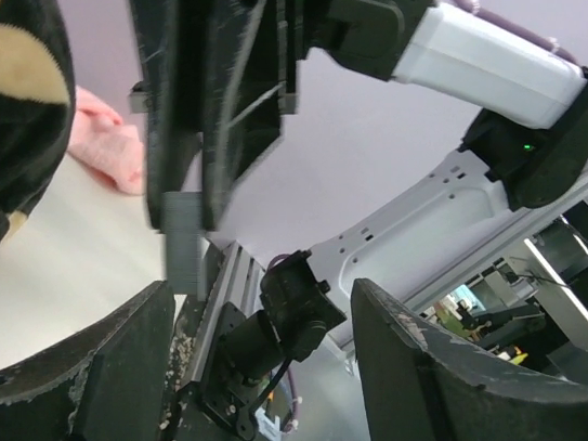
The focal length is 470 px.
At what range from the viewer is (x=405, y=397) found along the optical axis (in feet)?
0.306

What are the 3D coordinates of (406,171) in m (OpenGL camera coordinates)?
(0.183, 0.080, -0.779)

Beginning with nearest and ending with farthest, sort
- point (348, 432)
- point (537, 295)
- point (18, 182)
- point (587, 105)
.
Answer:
1. point (18, 182)
2. point (587, 105)
3. point (348, 432)
4. point (537, 295)

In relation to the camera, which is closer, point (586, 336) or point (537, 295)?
point (586, 336)

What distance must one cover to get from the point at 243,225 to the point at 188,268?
0.658 m

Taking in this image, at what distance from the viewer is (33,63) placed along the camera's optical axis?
29.7cm

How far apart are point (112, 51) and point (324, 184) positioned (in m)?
0.393

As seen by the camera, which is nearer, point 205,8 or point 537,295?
point 205,8

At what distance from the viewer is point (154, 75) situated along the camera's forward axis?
158 millimetres

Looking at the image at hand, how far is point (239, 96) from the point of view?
182 millimetres

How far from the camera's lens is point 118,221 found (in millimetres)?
546

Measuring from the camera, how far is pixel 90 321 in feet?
1.299

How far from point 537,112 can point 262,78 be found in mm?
291

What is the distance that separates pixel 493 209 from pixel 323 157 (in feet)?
1.183

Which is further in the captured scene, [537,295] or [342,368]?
[537,295]

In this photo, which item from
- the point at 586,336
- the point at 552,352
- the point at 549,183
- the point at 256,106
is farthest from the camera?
the point at 552,352

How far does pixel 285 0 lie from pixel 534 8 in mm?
645

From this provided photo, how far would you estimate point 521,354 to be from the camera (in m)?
3.795

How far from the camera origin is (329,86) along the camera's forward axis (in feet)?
2.394

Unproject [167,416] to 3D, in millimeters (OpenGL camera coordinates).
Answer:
(-114, -176, -408)

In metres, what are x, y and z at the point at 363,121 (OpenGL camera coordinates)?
(0.108, 0.155, -0.749)

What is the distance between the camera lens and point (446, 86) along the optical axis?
346 mm

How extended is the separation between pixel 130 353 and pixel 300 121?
678 millimetres
